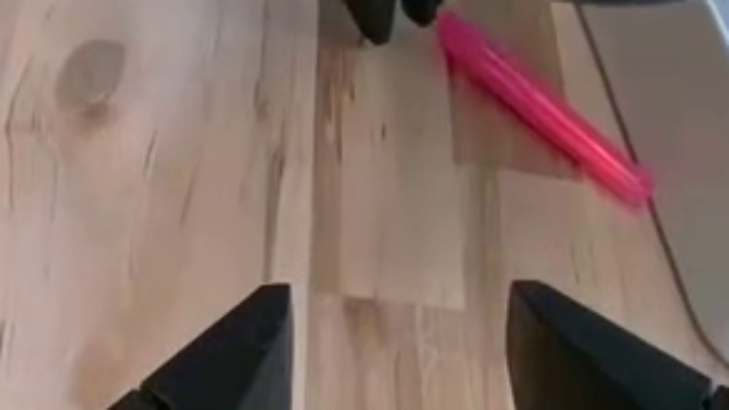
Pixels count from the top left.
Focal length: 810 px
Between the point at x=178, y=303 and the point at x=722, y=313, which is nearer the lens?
The point at x=178, y=303
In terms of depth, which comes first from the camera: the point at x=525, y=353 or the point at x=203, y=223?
The point at x=525, y=353
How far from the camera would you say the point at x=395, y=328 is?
Around 213 mm
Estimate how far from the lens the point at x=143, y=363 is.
Around 188 mm
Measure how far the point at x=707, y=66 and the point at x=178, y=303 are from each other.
Around 161 mm
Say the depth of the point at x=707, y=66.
Around 232 mm
